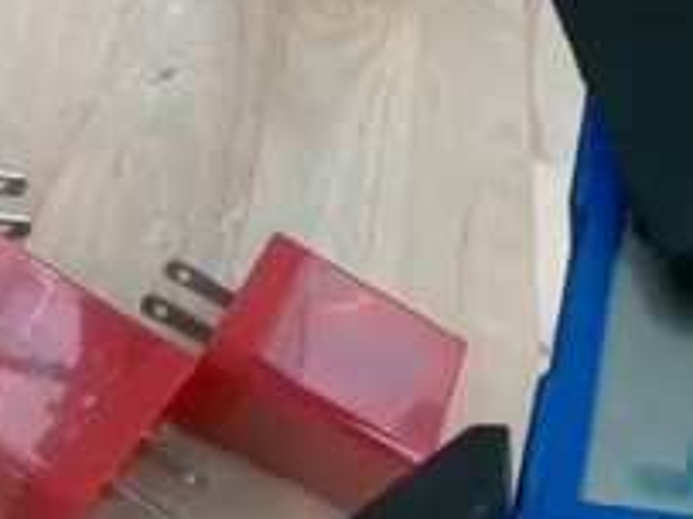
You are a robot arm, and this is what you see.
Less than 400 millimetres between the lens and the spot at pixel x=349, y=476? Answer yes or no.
yes
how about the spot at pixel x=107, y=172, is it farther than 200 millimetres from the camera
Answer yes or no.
yes
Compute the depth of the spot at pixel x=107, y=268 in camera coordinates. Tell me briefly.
It's 280 millimetres away.
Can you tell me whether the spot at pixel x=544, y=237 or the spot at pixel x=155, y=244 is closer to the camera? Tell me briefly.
The closer one is the spot at pixel x=155, y=244.
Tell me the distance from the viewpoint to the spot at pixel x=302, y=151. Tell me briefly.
Roughly 339 millimetres from the viewpoint.
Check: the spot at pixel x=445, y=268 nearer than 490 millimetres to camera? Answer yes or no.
yes
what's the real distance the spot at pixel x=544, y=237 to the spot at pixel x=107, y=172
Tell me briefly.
roughly 141 millimetres
